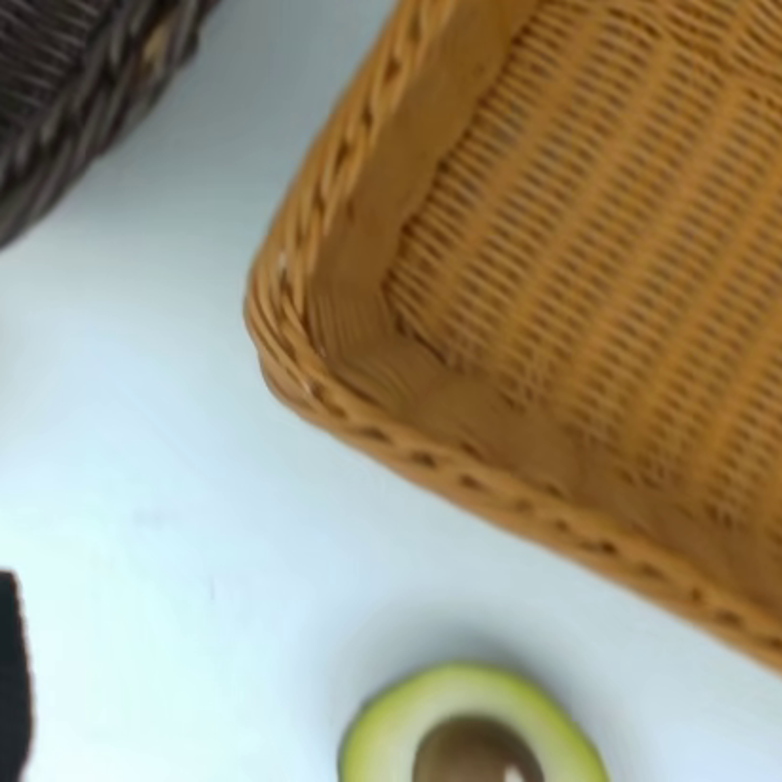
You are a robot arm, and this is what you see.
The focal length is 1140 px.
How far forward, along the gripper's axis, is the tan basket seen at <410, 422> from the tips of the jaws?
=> 154 millimeters
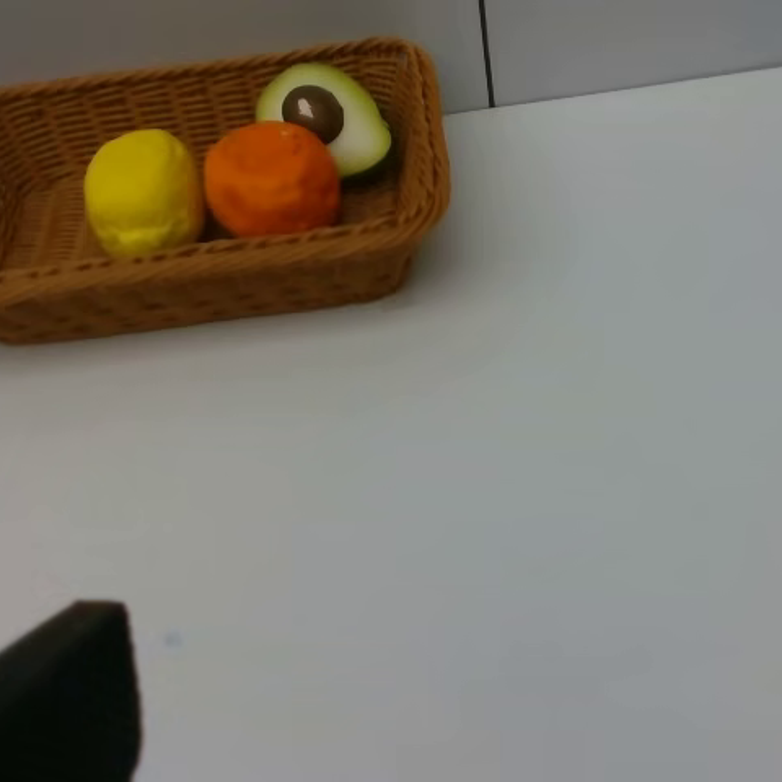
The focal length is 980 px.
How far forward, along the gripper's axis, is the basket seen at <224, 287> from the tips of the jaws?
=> 397 millimeters
